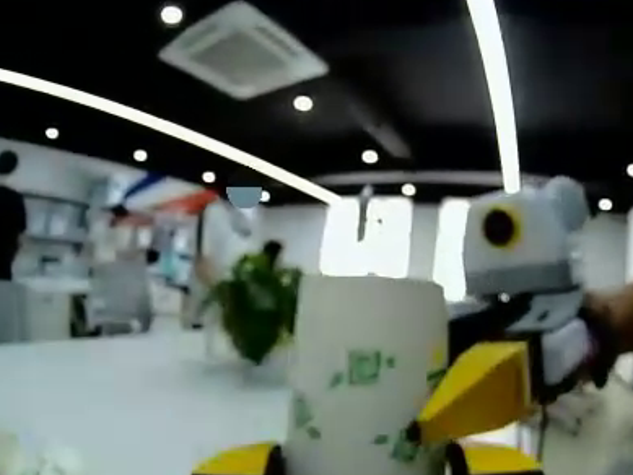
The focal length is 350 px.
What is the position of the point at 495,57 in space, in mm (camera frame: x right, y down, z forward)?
(1122, -1262, 1874)

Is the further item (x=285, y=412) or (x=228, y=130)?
(x=228, y=130)

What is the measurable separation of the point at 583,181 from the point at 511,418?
5.212m

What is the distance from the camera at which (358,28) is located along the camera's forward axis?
221.7 centimetres

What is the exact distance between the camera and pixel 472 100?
2882 mm

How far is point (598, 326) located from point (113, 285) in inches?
104.93

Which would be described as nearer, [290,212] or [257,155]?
[257,155]

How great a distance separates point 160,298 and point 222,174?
373.6 centimetres

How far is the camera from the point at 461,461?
8.0cm

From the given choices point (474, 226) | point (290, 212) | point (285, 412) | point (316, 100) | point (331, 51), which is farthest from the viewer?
point (290, 212)

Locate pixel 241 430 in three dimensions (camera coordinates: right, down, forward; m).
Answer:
(-0.134, 0.313, 0.504)

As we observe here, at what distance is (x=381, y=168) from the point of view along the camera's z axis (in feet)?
16.790

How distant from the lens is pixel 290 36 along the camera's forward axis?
6.463 feet

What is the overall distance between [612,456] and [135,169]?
677.7cm

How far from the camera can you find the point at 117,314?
212.1cm

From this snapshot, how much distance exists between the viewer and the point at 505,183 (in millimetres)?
4184

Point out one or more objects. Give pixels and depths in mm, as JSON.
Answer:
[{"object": "leafy green plant", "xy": [253, 308], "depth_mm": 719}, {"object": "white table", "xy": [144, 394], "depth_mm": 590}]

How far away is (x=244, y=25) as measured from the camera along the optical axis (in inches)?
72.78
